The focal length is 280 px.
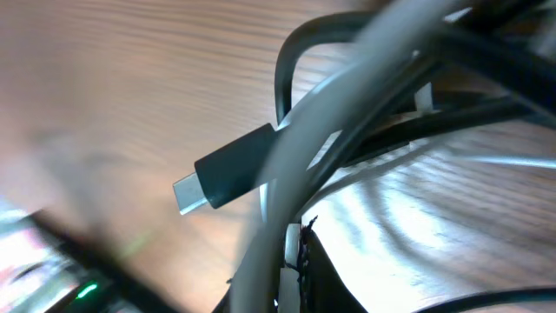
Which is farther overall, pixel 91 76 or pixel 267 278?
pixel 91 76

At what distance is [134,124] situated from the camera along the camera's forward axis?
19.0 centimetres

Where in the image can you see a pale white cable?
(348, 96)

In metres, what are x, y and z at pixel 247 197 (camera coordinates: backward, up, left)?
(-0.168, -0.025, 0.017)

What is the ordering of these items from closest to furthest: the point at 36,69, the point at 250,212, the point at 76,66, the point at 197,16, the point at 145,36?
the point at 197,16, the point at 145,36, the point at 250,212, the point at 76,66, the point at 36,69

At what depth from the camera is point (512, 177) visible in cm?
9.4

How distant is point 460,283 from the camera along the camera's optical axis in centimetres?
12.3

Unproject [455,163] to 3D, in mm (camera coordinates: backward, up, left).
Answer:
(-100, -3, -65)

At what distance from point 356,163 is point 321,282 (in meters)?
0.07

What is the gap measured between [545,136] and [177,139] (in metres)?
0.17

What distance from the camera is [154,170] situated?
0.672 feet

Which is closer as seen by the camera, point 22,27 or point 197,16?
point 197,16

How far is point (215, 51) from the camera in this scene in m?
0.13

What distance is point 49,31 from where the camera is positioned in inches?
7.44

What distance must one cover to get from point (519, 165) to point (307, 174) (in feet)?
0.23

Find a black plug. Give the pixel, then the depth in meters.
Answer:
(228, 170), 0.086 meters

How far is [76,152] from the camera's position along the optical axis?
0.26m

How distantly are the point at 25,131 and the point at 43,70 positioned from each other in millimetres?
124

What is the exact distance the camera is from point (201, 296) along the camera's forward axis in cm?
27.1
